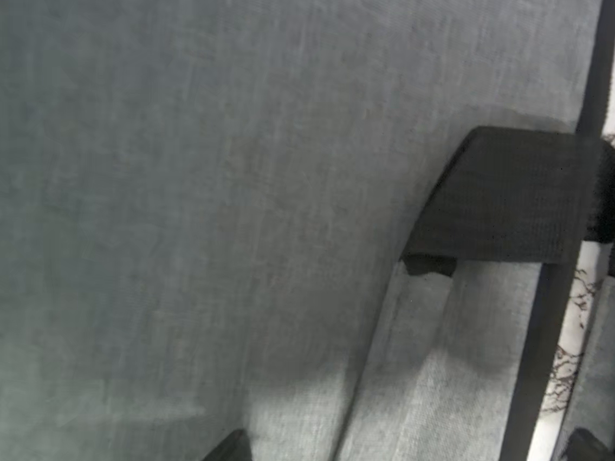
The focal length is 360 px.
- 3D dist the surface at (283, 63) to the surface at (160, 430) (mm): 94
- direct distance the surface at (80, 411)–the surface at (489, 416) (mm): 108
- the surface at (489, 416) distance from lens (mm): 96
- distance camera to the surface at (80, 411) (mm): 106
- camera depth of the surface at (383, 111) (mm): 94
- measured distance the surface at (383, 111) to the surface at (302, 285) (mm): 48
- depth to the surface at (302, 285) (mm): 100
